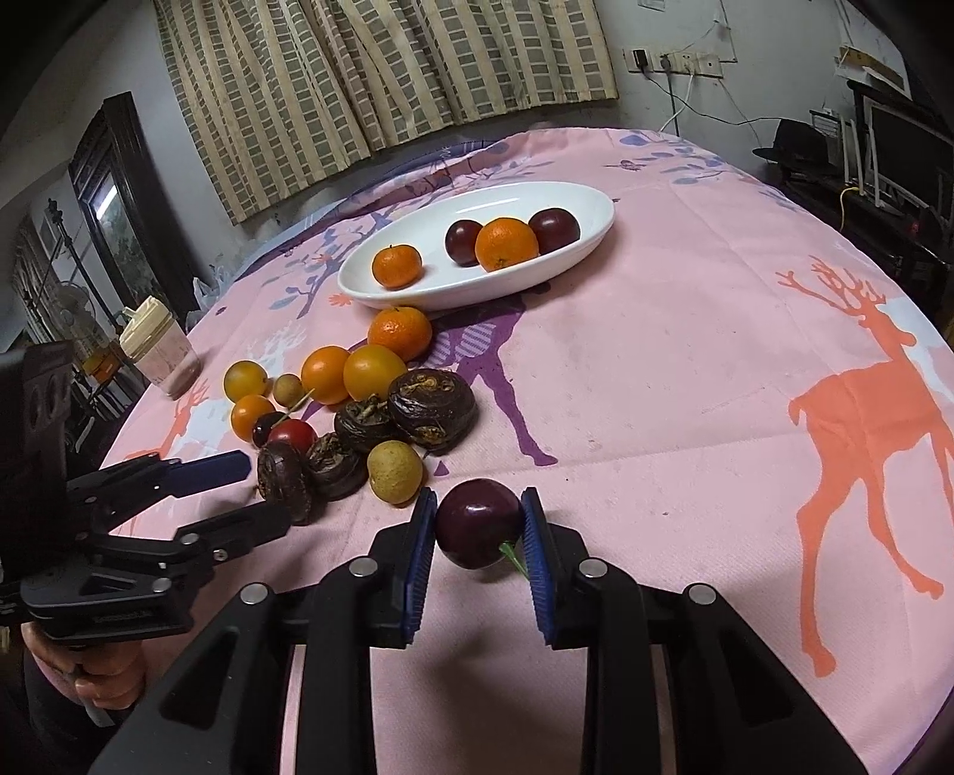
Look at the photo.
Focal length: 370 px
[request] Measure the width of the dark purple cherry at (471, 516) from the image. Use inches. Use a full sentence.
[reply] Width-wise, the dark purple cherry at (471, 516) comes in at 0.9 in.
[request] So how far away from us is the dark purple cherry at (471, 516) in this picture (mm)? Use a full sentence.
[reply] Relative to the camera, the dark purple cherry at (471, 516) sits at a depth of 108 mm.
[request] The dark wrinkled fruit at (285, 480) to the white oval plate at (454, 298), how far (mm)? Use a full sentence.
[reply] Measured in 3D, the distance from the dark wrinkled fruit at (285, 480) to the white oval plate at (454, 298) is 149 mm.
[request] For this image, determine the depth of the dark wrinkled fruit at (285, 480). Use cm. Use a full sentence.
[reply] The dark wrinkled fruit at (285, 480) has a depth from the camera of 15.3 cm.
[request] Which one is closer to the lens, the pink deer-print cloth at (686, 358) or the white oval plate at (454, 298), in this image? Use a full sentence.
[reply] Between the pink deer-print cloth at (686, 358) and the white oval plate at (454, 298), the lens is nearest to the pink deer-print cloth.
